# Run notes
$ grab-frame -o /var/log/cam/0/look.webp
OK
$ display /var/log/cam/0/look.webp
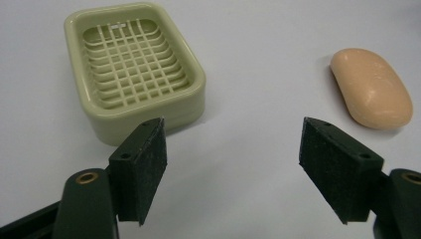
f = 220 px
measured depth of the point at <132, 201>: 6.9 cm
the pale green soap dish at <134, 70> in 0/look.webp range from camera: 17.3 cm
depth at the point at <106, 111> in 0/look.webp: 13.0 cm
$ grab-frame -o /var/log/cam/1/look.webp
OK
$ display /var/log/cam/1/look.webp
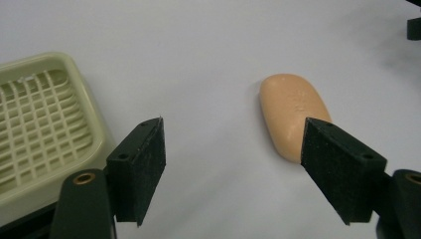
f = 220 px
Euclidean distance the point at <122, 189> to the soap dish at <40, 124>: 14.2 cm
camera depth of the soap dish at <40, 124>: 16.4 cm
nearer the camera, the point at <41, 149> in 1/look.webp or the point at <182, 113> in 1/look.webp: the point at <41, 149> in 1/look.webp
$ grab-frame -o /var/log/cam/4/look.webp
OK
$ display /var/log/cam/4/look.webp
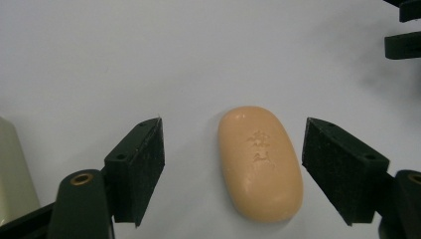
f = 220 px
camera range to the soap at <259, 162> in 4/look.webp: 14.8 cm
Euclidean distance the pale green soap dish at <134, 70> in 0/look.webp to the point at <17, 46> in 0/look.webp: 11.9 cm
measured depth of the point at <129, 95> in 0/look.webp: 16.2 cm
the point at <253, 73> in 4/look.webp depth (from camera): 23.0 cm
